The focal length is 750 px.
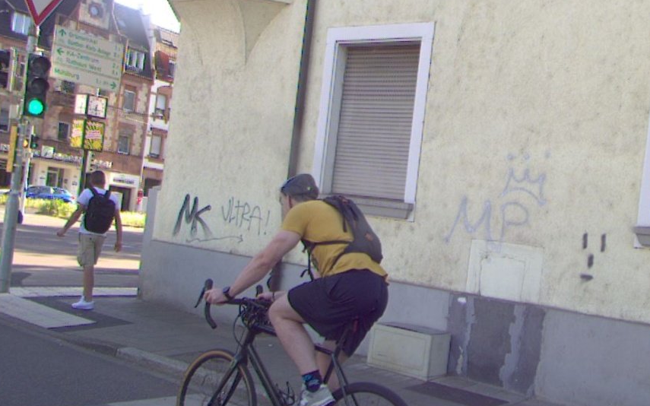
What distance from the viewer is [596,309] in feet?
21.8

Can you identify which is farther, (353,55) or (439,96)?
(353,55)

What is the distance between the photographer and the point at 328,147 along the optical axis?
29.7 feet

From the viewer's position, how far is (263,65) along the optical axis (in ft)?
32.2

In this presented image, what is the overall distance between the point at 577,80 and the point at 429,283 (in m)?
2.53

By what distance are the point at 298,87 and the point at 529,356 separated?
429cm

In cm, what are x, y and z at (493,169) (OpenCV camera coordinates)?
(172, -34, 752)

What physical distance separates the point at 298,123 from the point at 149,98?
63678mm

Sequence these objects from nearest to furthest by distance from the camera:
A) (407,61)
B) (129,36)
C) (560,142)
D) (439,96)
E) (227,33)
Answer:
(560,142) < (439,96) < (407,61) < (227,33) < (129,36)

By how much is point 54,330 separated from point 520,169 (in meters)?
5.34

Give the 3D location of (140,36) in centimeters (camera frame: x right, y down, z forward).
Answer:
(-1611, -1436, 7250)

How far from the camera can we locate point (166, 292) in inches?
415

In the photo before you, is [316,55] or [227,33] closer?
[316,55]

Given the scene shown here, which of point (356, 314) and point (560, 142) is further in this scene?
point (560, 142)

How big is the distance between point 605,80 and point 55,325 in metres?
6.55

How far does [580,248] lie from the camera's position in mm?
6804

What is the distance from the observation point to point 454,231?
7.75 metres

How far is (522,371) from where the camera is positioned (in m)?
7.00

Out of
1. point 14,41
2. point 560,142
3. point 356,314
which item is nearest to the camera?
point 356,314

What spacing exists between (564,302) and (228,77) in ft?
18.0

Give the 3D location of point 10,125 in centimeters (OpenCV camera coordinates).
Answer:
(-2325, -551, 6218)

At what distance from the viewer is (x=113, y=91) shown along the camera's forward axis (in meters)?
11.9

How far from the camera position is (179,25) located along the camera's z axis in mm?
10811
